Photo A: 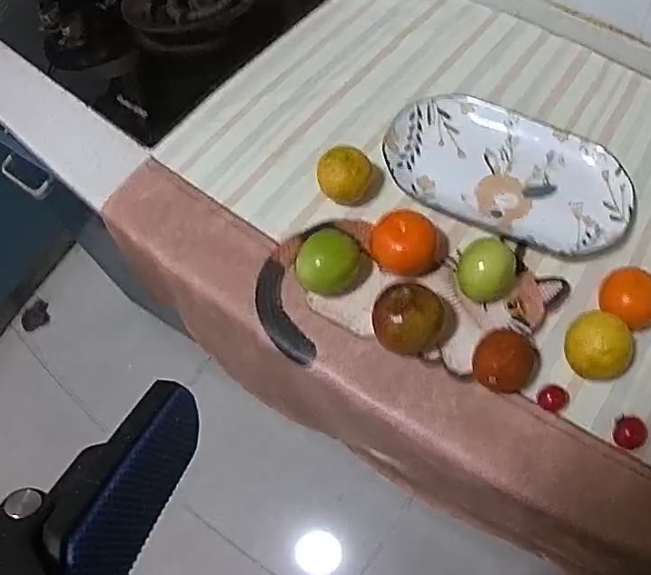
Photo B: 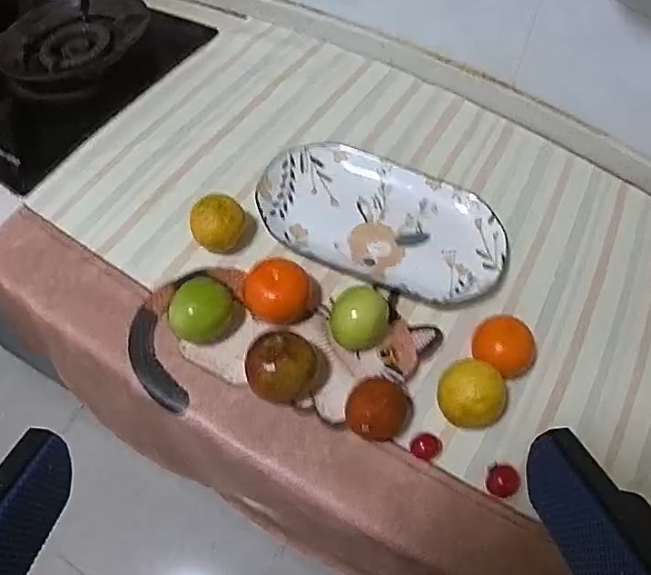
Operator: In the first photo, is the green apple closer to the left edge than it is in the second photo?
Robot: No
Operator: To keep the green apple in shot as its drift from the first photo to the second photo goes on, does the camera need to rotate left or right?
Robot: Left
